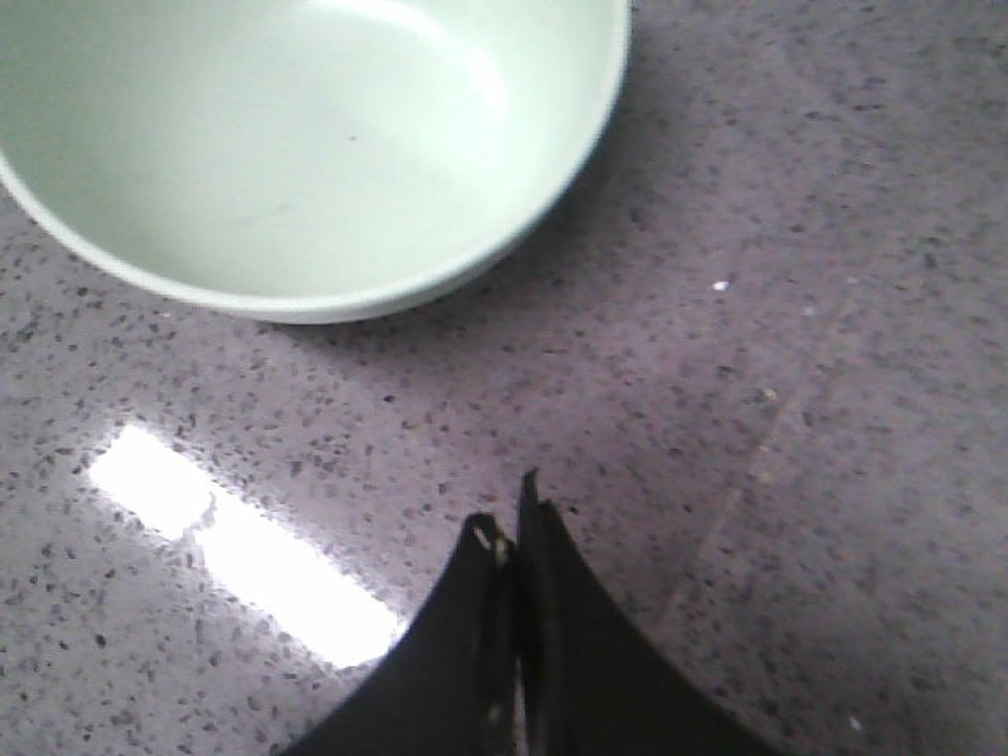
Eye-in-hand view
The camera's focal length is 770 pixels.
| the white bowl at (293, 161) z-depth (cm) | 20.2 |
